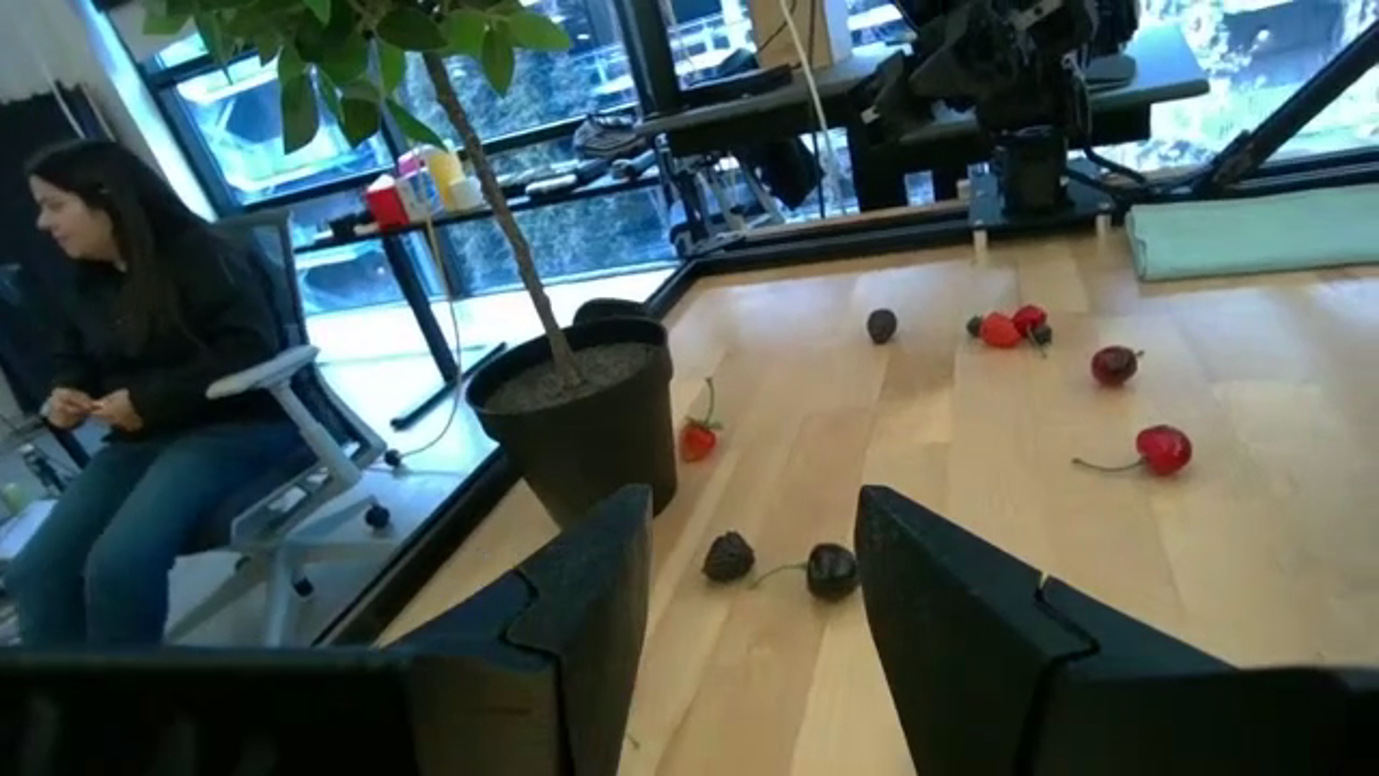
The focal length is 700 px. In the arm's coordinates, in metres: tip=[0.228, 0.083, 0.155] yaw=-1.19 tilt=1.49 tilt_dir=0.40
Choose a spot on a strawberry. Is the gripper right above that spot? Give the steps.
Strawberry: at (701, 427)
Where the gripper would land: below the image
Error right in the image ≈ -0.042 m
Error up in the image ≈ 0.318 m
Image right, in the arm's axes = (cos(yaw), sin(yaw)) = (cos(-1.19), sin(-1.19)) = (0.372, -0.928)
Image up, in the arm's axes = (-sin(yaw), cos(yaw)) = (0.928, 0.372)
Move = error right × image right + error up × image up = -0.042 × (0.372, -0.928) + 0.318 × (0.928, 0.372) = (0.279, 0.157) m
Goal = tip + move = (0.228, 0.083) + (0.279, 0.157) = (0.507, 0.240) m
Length of the move = √(0.279² + 0.157²) = 0.320 m
Lined up (within 0.02 m)? 0.320 ≥ 0.02, so no
